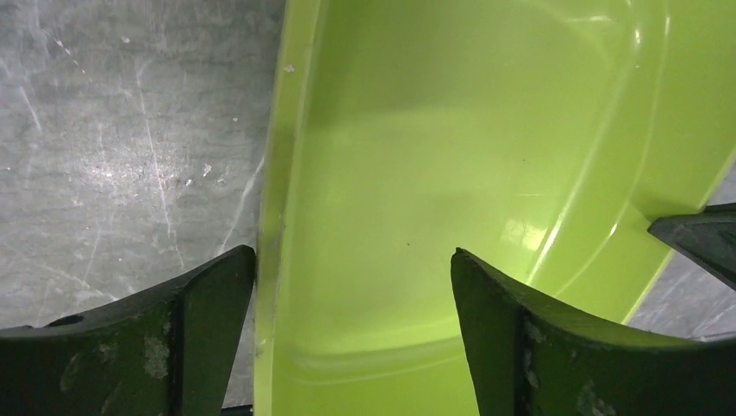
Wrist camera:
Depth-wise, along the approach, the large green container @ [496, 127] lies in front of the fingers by 4.7 inches.
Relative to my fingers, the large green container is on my right.
